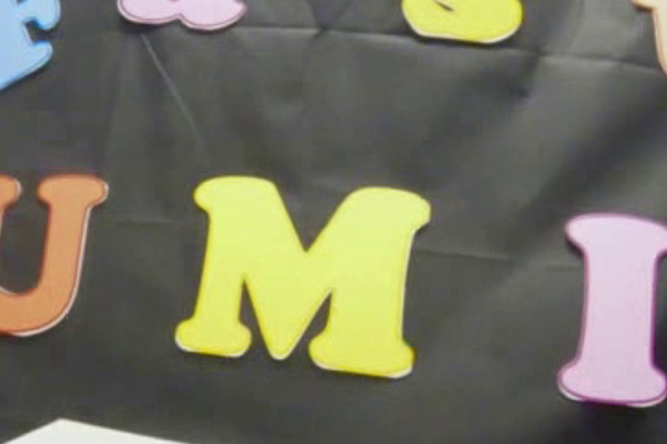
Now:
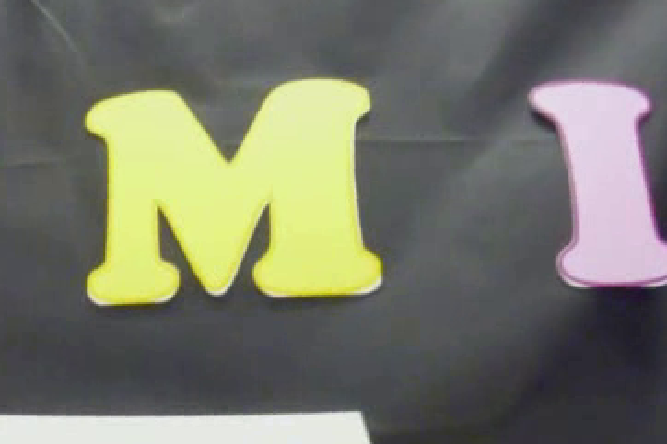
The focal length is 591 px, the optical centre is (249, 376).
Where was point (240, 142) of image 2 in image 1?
[317, 235]
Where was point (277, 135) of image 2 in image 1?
[348, 234]
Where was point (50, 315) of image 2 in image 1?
[141, 351]
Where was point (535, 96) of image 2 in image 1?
[572, 226]
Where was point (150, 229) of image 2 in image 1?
[233, 296]
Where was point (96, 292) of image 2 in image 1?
[182, 339]
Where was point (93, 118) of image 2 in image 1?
[200, 193]
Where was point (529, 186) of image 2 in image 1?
[550, 307]
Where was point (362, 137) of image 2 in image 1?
[417, 245]
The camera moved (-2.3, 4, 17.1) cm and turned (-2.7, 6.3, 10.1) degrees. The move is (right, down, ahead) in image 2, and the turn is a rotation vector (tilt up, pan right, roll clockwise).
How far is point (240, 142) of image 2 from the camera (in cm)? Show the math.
Match in image 1: (317, 235)
Lens distortion: too large to triangulate
Estimated depth ≈ 66.4 cm
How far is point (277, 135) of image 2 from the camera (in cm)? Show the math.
Match in image 1: (348, 234)
Lens distortion: too large to triangulate
Estimated depth ≈ 65.8 cm
